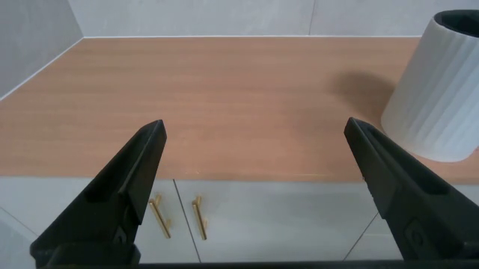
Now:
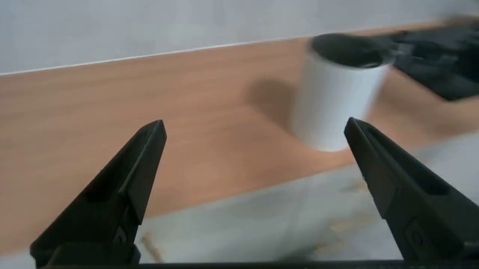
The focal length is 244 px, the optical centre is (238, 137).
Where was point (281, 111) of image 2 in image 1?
[372, 106]
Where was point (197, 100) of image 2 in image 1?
[278, 81]
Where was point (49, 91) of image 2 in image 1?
[145, 54]
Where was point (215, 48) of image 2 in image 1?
[305, 38]
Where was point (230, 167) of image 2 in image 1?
[303, 150]
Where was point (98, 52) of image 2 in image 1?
[192, 28]
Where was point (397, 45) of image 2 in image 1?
out of view
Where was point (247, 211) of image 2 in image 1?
[309, 208]
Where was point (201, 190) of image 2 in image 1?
[266, 165]
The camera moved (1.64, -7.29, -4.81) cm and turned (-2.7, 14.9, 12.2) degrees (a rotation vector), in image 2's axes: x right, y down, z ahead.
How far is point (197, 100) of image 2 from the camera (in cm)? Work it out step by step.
In image 1: (278, 81)
Lens distortion: small
Without the rotation = (278, 81) rotated by (2.7, -14.9, -12.2) degrees = (201, 68)
Disparity in y = 68 − 100 = -32 px
Pixels from centre = 68 − 137 = -69 px
Depth = (focal length × move down − pixels from centre × move ahead) ÷ disparity = (244 × (-7.29) − (-69) × (-4.81)) ÷ (-32) = (-1778.76 − 331.89) ÷ (-32) = -2110.65 ÷ (-32) = 66.0 cm
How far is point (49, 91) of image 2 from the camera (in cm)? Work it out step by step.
In image 1: (145, 54)
Lens distortion: small
Without the rotation = (145, 54) rotated by (2.7, -14.9, -12.2) degrees = (39, 59)
Disparity in y = 59 − 91 = -32 px
Pixels from centre = 59 − 137 = -78 px
Depth = (focal length × move down − pixels from centre × move ahead) ÷ disparity = (244 × (-7.29) − (-78) × (-4.81)) ÷ (-32) = (-1778.76 − 375.18) ÷ (-32) = -2153.94 ÷ (-32) = 67.3 cm
